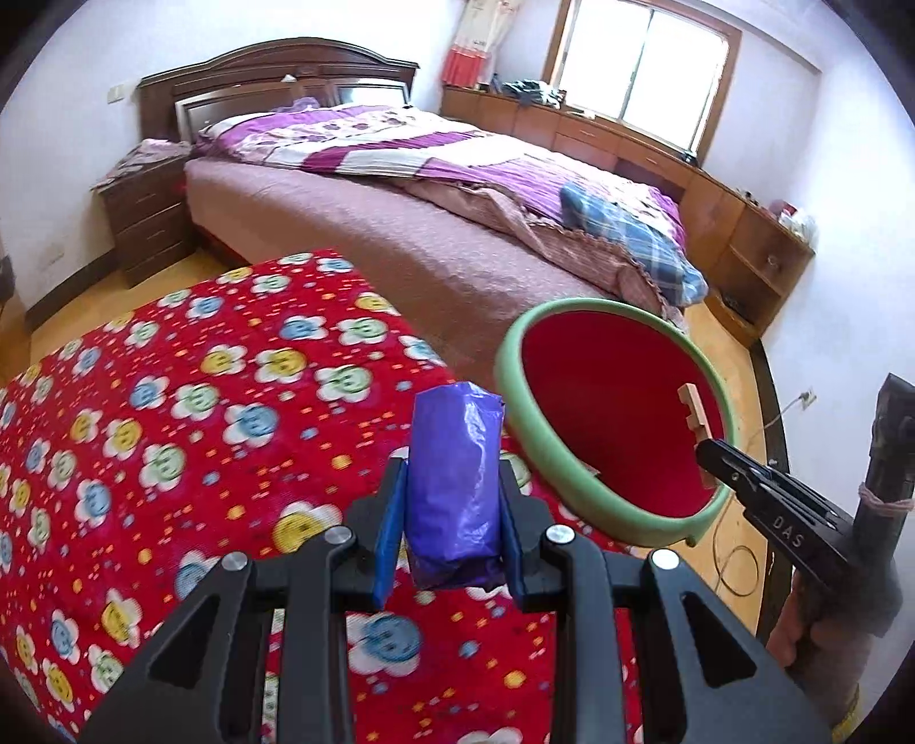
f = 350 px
quick one: x, y, z of the purple plastic wrapper from the camera in cm? axes x right, y up, z backward.
[0.1, -1.8, -11.1]
